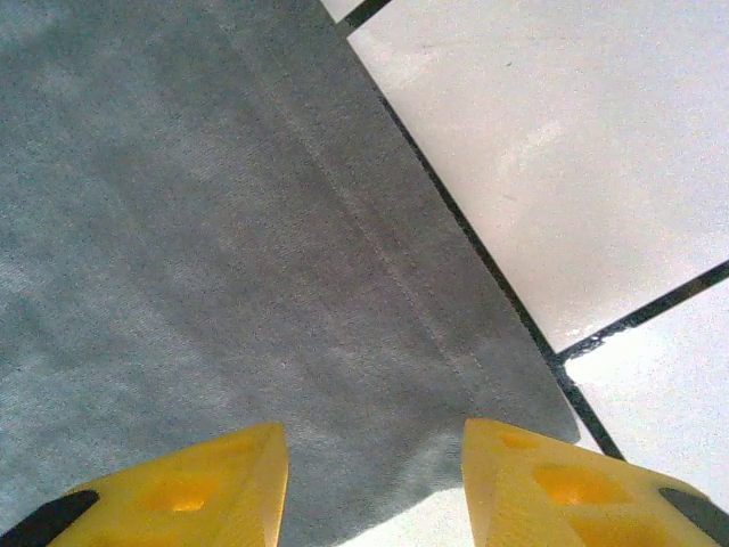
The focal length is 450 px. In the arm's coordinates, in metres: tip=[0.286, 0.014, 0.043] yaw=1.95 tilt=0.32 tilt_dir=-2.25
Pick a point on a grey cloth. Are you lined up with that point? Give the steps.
Grey cloth: pixel (234, 253)
Going straight down, the gripper lands at: (392, 379)
Error right in the image ≈ -0.043 m
Error up in the image ≈ 0.035 m
Image right, in the arm's axes = (cos(yaw), sin(yaw)) = (cos(1.95), sin(1.95)) = (-0.370, 0.929)
Image up, in the arm's axes = (-sin(yaw), cos(yaw)) = (-0.929, -0.370)
Move = error right * image right + error up * image up = -0.043 * (-0.370, 0.929) + 0.035 * (-0.929, -0.370) = (-0.017, -0.053) m
New position = tip + move = (0.286, 0.014) + (-0.017, -0.053) = (0.269, -0.039) m
Distance to move = sqrt((-0.017)^2 + (-0.053)^2) = 0.056 m
Lined up (within 0.02 m)? 0.056 >= 0.02, so no
